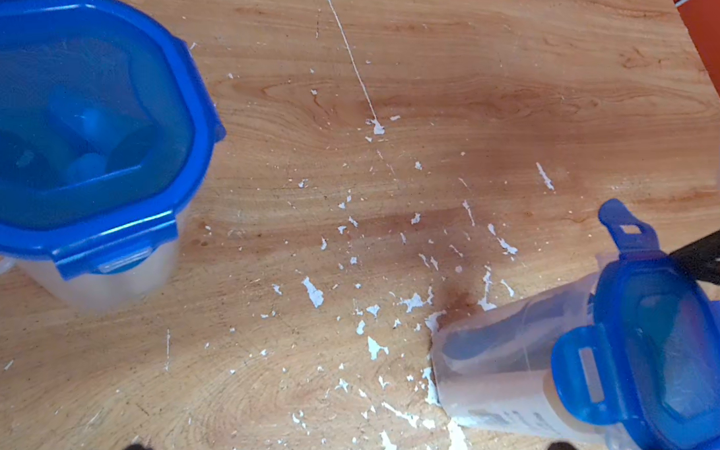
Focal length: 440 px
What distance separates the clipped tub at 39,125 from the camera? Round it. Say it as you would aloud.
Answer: Five inches
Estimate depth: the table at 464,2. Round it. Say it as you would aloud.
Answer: Eighteen inches
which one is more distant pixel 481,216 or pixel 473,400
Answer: Pixel 481,216
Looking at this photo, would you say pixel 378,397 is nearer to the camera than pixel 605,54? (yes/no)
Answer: Yes
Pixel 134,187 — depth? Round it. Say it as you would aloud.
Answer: Five inches
